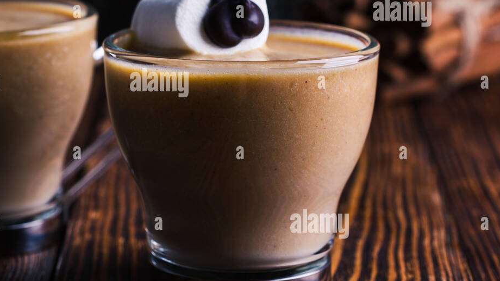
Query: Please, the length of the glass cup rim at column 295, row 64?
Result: 7.9 cm
